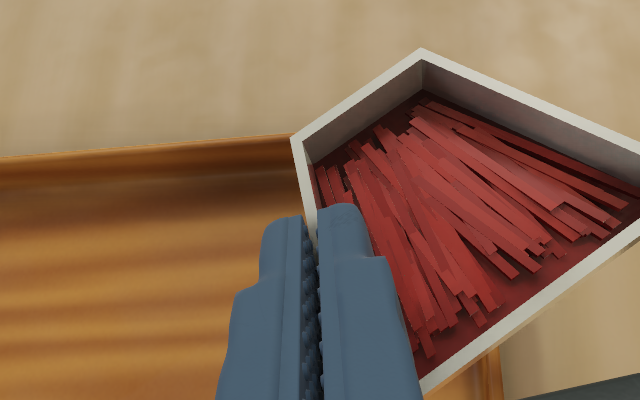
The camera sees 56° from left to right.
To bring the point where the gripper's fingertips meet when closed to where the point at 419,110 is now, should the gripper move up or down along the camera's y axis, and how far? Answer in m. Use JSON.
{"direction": "up", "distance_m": 0.037}

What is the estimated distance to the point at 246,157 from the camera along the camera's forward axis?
0.282 metres

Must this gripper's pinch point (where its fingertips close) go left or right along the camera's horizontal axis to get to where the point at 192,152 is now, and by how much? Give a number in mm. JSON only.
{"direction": "left", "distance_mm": 59}

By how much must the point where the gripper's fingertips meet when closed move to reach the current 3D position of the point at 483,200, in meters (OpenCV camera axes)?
(0.043, -0.011, 0.005)

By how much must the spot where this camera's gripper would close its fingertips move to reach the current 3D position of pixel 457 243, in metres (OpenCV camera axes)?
(0.036, 0.000, 0.003)

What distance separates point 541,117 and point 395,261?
0.053 meters

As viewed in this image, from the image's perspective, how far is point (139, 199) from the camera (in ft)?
0.998

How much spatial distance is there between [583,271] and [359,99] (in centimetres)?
7.0

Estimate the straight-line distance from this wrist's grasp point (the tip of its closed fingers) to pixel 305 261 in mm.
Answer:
23

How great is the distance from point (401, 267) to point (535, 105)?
53 millimetres

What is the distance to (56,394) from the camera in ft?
0.903

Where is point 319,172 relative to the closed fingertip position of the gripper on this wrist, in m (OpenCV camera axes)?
(0.000, -0.019, 0.015)

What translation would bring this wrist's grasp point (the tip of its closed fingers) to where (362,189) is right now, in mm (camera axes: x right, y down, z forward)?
(12, -14, 12)

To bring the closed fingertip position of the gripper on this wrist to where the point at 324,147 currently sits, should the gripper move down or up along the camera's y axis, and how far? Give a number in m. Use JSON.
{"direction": "up", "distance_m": 0.026}

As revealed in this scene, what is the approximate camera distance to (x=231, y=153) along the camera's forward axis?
0.278m

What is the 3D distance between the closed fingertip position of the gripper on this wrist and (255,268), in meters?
0.132

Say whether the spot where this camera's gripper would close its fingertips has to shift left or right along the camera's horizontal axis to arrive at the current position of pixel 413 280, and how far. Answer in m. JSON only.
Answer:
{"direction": "right", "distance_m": 0.024}

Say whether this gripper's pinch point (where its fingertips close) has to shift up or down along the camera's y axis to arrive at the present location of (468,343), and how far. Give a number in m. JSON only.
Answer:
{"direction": "down", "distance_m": 0.024}

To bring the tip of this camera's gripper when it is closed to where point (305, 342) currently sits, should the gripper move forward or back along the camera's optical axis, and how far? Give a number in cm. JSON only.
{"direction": "back", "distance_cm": 4.7}

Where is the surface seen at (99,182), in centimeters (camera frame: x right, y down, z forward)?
(-11.4, -0.9, 30.9)
